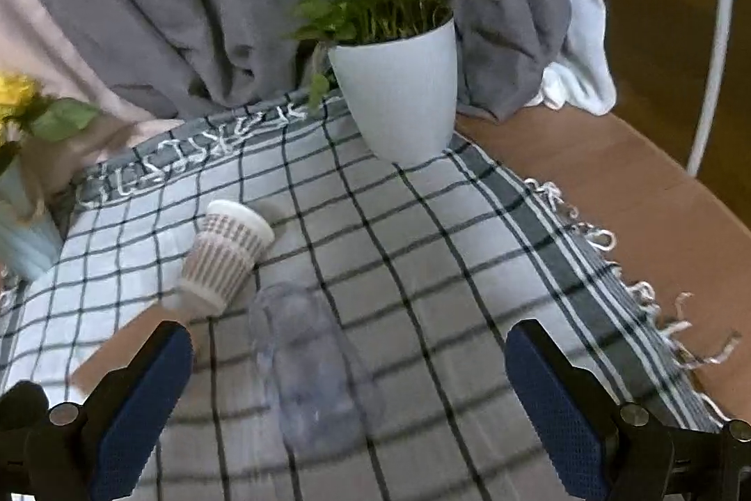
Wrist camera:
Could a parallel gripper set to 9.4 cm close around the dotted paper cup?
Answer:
yes
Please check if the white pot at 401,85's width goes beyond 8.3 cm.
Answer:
yes
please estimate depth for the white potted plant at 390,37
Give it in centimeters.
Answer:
41.3 cm
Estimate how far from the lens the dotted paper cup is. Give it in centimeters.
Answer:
37.5 cm
